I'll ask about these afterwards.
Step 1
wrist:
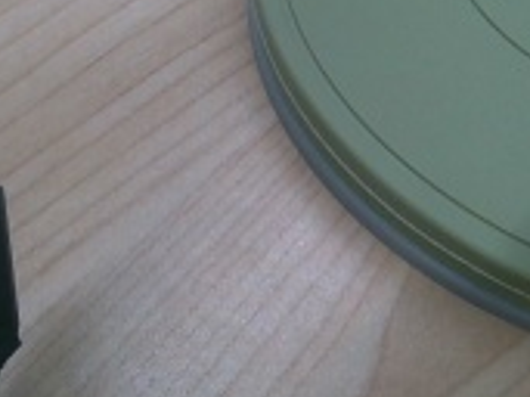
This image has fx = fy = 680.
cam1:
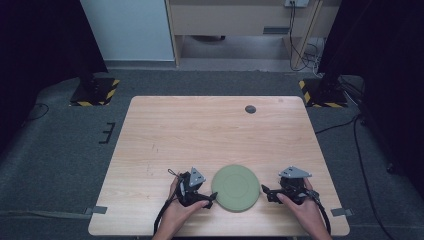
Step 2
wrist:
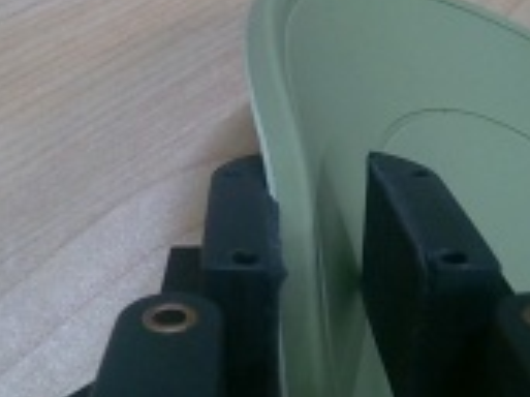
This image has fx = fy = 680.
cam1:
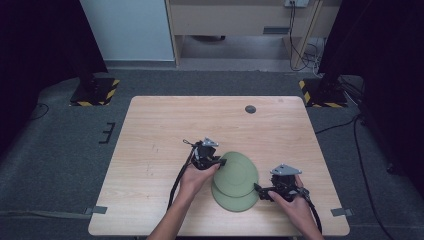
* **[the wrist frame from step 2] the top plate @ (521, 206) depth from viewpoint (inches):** 6.8
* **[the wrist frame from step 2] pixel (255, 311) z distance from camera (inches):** 3.1
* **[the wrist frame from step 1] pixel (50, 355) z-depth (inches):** 4.3
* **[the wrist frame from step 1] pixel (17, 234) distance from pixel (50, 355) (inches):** 0.9
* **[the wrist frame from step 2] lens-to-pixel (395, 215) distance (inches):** 3.6
